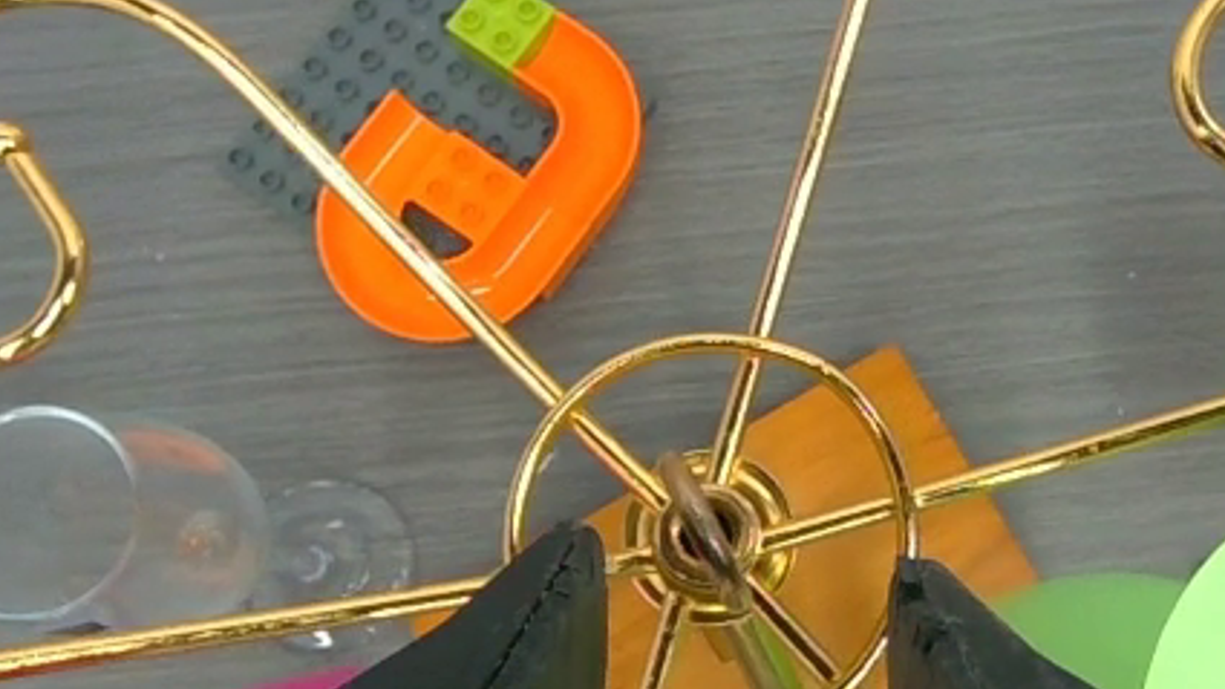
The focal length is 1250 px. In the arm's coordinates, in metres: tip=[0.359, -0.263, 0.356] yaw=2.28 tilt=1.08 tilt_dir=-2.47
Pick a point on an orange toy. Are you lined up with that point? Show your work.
Orange toy: pixel (531, 214)
Going straight down, the gripper lands at: (744, 588)
Gap right in the image ~ -0.069 m
Gap up in the image ~ 0.171 m
Image right, in the arm's axes = (cos(yaw), sin(yaw)) = (cos(2.28), sin(2.28)) = (-0.651, 0.759)
Image up, in the arm's axes = (-sin(yaw), cos(yaw)) = (-0.759, -0.651)
Move = gap right * image right + gap up * image up = -0.069 * (-0.651, 0.759) + 0.171 * (-0.759, -0.651) = (-0.085, -0.164) m
Target = tip + move = (0.359, -0.263) + (-0.085, -0.164) = (0.274, -0.427) m
Length of the move = sqrt((-0.085)**2 + (-0.164)**2) = 0.185 m
Lined up (within 0.02 m)? 0.185 >= 0.02, so no
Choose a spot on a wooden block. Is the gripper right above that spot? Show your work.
Wooden block: pixel (811, 445)
Going straight down, the gripper lands at: (744, 588)
Gap right in the image ~ 0.039 m
Gap up in the image ~ 0.082 m
Image right, in the arm's axes = (cos(yaw), sin(yaw)) = (cos(2.28), sin(2.28)) = (-0.651, 0.759)
Image up, in the arm's axes = (-sin(yaw), cos(yaw)) = (-0.759, -0.651)
Move = gap right * image right + gap up * image up = 0.039 * (-0.651, 0.759) + 0.082 * (-0.759, -0.651) = (-0.088, -0.024) m
Target = tip + move = (0.359, -0.263) + (-0.088, -0.024) = (0.271, -0.287) m
Length of the move = sqrt((-0.088)**2 + (-0.024)**2) = 0.091 m
Lined up (within 0.02 m)? 0.091 >= 0.02, so no
